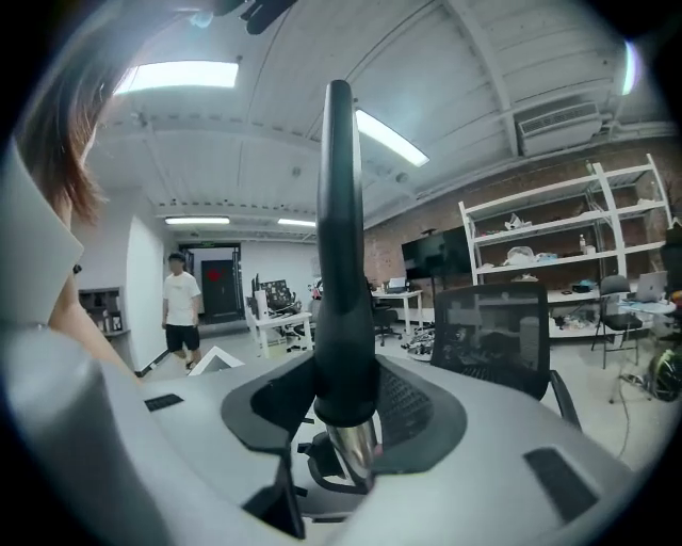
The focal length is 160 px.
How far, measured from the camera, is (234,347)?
2.865 m

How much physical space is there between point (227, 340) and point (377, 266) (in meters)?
4.287

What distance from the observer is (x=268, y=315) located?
5.424 feet

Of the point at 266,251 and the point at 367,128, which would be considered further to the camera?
the point at 266,251

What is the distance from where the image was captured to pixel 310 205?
11.939ft

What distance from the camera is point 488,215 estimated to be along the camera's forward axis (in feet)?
6.745

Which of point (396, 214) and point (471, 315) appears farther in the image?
point (396, 214)

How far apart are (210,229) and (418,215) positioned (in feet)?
17.727

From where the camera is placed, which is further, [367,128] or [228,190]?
[228,190]

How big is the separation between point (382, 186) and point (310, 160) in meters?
1.592

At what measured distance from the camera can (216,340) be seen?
3.225 m

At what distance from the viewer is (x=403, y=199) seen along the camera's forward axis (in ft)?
11.437

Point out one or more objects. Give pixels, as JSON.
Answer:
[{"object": "wand", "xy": [354, 448]}]

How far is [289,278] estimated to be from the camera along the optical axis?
5.313 m

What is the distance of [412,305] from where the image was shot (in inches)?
136.30

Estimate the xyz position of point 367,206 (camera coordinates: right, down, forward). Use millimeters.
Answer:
(562, -1819, 3984)

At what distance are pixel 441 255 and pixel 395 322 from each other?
79.50 inches

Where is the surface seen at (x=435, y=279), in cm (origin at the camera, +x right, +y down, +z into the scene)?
(177.2, 7.3, 294.8)
